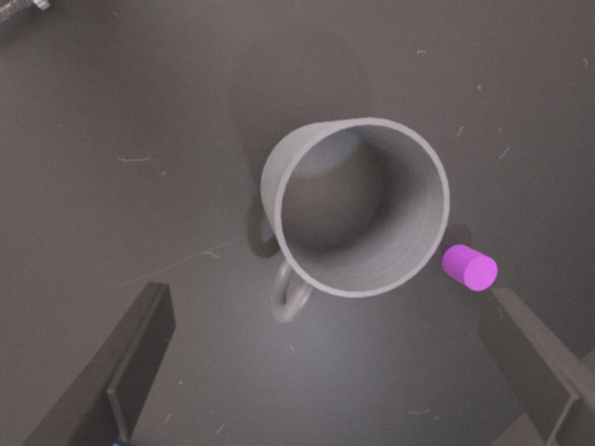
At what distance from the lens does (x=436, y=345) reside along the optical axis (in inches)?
12.13

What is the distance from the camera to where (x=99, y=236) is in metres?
0.242

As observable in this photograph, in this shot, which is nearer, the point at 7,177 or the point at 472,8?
the point at 7,177

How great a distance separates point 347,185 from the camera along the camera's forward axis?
25.8 cm

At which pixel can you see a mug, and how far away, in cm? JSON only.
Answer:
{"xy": [351, 209], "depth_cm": 26.3}

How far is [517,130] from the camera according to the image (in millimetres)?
275

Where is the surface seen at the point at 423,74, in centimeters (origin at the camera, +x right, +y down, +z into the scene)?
(8.6, -10.1, 25.3)

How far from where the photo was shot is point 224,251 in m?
0.258

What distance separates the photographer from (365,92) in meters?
0.250

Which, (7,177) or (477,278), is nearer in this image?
(7,177)

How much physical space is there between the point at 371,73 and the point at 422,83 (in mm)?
37

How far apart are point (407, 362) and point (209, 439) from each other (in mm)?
170

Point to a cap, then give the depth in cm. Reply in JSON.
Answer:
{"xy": [469, 267], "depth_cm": 26.2}

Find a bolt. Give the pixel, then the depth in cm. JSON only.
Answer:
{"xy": [19, 7], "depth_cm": 19.9}

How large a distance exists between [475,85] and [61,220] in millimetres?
292

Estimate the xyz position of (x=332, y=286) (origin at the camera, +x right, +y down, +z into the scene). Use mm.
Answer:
(18, 32, 189)

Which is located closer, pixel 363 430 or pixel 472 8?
pixel 472 8

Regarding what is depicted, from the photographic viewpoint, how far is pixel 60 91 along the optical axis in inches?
8.61

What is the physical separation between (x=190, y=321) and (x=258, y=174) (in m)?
0.116

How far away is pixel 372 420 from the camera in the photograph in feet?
1.033
